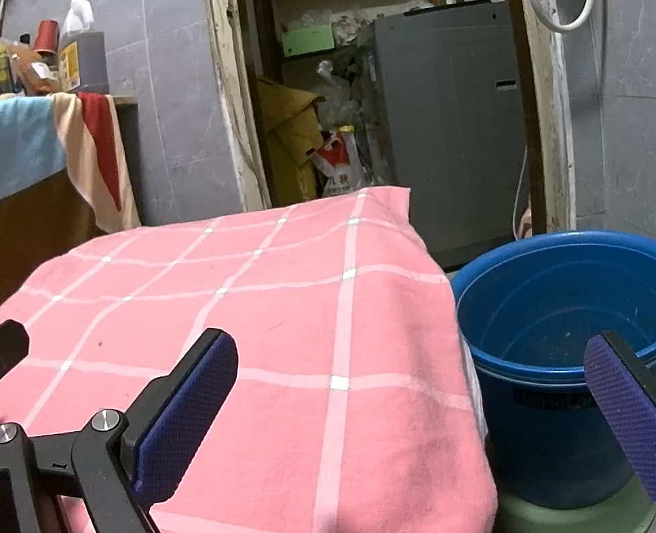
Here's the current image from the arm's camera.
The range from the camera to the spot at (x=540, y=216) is 97.6 cm.
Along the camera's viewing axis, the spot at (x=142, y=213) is 91.2 cm out.
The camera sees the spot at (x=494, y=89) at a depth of 112.8 cm.
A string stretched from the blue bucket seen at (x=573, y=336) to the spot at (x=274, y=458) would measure 47.3 cm.
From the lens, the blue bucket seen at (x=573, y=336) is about 49.6 cm away.
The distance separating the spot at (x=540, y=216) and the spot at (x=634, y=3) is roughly 59.6 cm.
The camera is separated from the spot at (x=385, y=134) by 125.7 cm.
